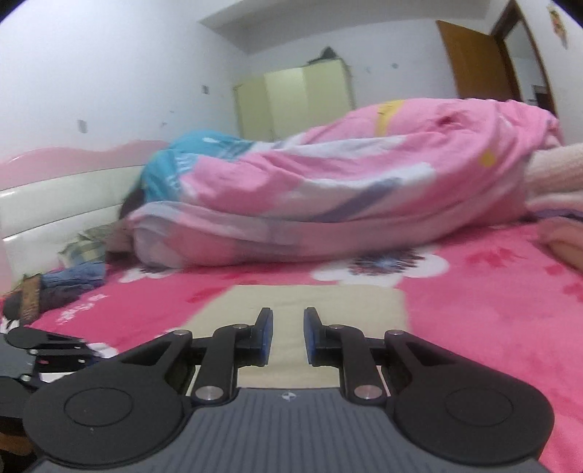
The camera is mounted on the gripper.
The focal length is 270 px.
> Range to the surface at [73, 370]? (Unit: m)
Maybe 0.161m.
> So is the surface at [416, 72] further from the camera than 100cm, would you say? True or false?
True.
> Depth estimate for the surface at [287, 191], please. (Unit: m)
I'd estimate 0.493m.
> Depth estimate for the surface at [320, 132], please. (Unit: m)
Looks like 0.613m.
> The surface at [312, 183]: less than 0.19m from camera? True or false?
False.
